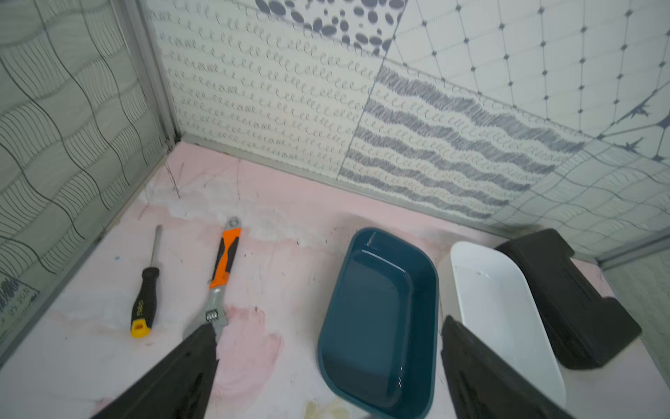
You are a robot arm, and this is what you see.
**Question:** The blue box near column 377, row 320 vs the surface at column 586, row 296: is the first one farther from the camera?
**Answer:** No.

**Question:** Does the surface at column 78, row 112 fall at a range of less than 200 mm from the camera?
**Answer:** No.

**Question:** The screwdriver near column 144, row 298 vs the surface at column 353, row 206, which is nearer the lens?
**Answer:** I'd say the screwdriver near column 144, row 298.

